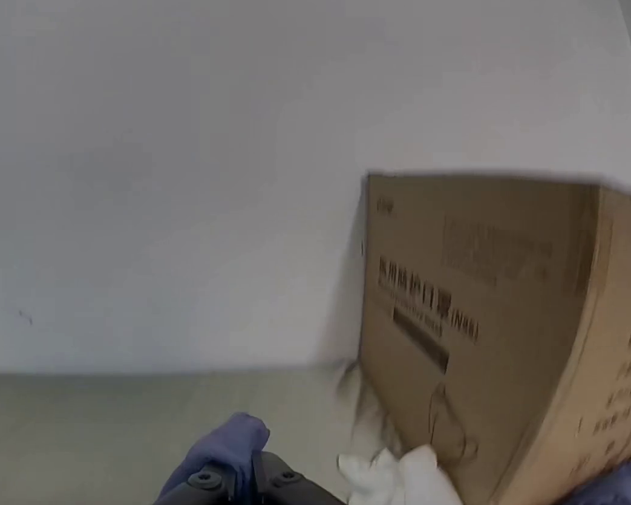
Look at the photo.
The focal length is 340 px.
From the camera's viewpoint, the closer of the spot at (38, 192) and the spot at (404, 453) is the spot at (404, 453).
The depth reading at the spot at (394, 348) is 68.5 cm.
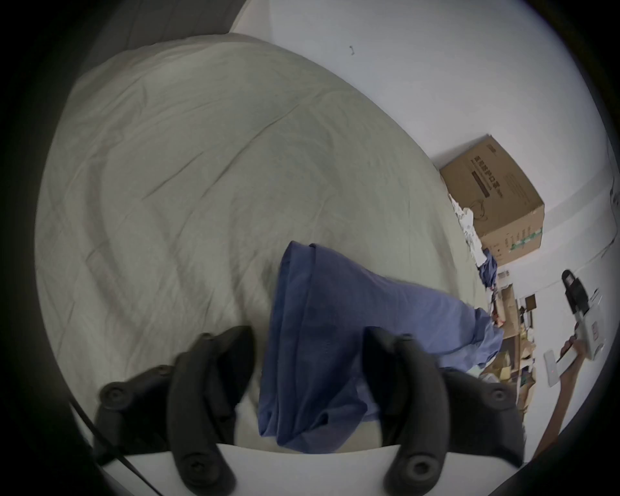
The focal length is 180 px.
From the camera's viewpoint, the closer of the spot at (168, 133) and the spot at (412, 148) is the spot at (168, 133).
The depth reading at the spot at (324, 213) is 16.9 cm.
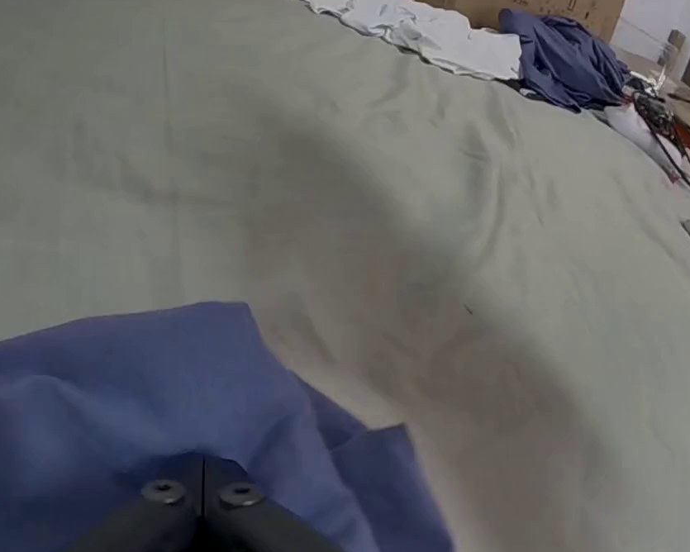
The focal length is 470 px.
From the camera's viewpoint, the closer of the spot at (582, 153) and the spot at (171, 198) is the spot at (171, 198).
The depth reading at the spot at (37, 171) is 21.0 cm.
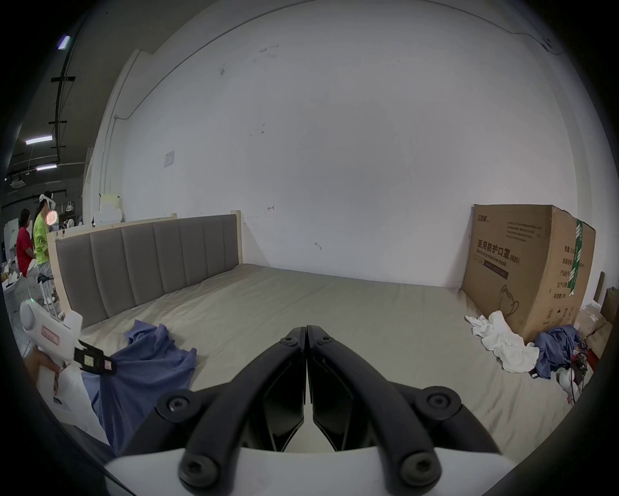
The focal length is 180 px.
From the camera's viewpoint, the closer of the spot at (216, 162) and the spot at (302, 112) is the spot at (302, 112).
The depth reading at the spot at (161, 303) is 61.8 cm.
